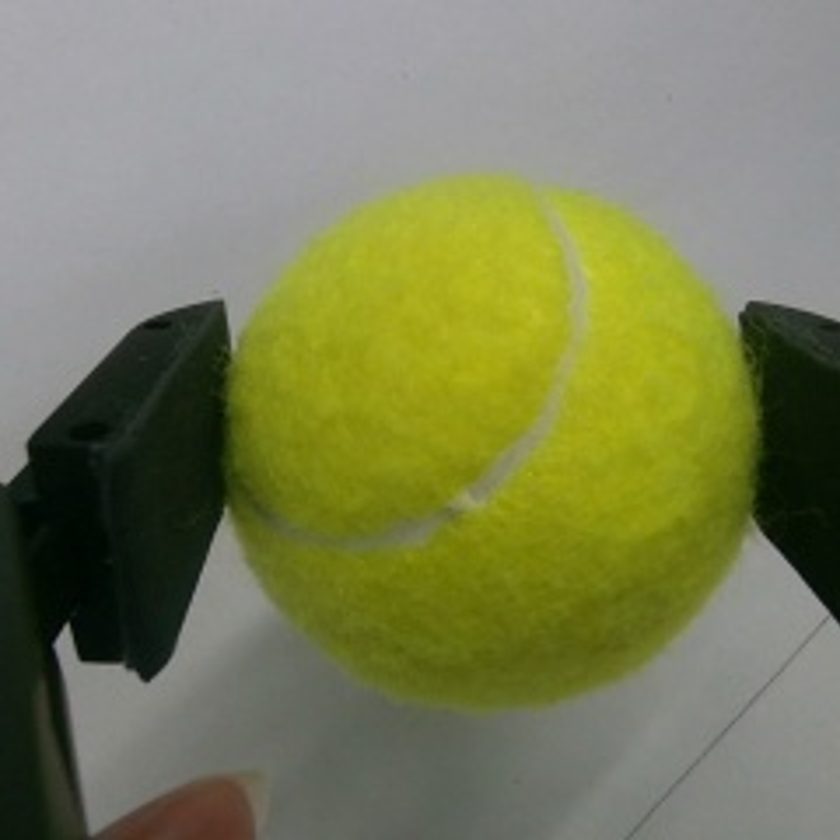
breadth of the fuzzy yellow-green tennis ball at x=495, y=435 ... 0.07 m
camera-to-fuzzy yellow-green tennis ball at x=495, y=435 distance ... 0.08 m
